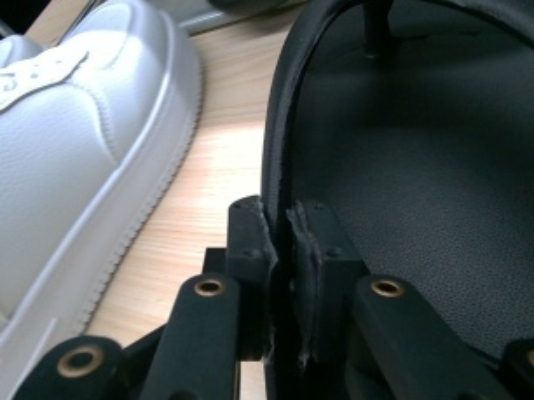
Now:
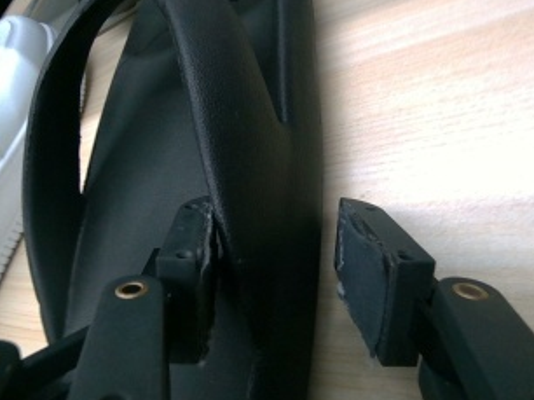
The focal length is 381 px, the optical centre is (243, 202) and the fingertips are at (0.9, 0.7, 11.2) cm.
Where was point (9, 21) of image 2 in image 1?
[128, 3]
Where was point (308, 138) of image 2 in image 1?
out of view
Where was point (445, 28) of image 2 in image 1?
out of view
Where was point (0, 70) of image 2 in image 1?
[124, 61]
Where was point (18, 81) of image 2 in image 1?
[142, 75]
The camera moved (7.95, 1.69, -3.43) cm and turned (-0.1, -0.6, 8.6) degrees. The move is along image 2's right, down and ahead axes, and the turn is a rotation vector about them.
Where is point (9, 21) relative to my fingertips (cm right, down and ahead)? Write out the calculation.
Same point in image 1: (128, 3)
Lens distortion: small
Without the rotation = (128, 3) rotated by (0.1, 0.6, -8.6) degrees = (104, 22)
Shift in x = 104 − 9 = 95 px
Pixels from centre = 104 − 243 = -139 px
Depth = (focal length × move right − pixels from centre × move ahead) ÷ shift = (381 × 7.95 − (-139) × (-3.43)) ÷ 95 = (3028.95 − 476.77) ÷ 95 = 2552.18 ÷ 95 = 26.9 cm
Right of the camera ≈ -16.8 cm
Down from the camera ≈ -12.9 cm
Offset = (right, down, depth) − fingertips = (-16.8, -12.9, 26.9) − (0.9, 0.7, 11.2) = (-17.7, -13.6, 15.7) cm
Between the fingers? no
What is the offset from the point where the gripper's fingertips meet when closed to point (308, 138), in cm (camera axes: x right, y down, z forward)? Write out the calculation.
Same point in image 1: out of view, so can't triangulate
Depth ≈ 11.0 cm
Right of the camera = (x − centre x) × depth ÷ focal length = (308 − 243) × 11.0 ÷ 381 = 1.9 cm
Down from the camera = (y − centre y) × depth ÷ focal length = (138 − 202) × 11.0 ÷ 381 = -1.8 cm
Offset = (right, down, depth) − fingertips = (1.9, -1.8, 11.0) − (0.9, 0.7, 11.2) = (1.0, -2.5, -0.2) cm
Between the fingers? no
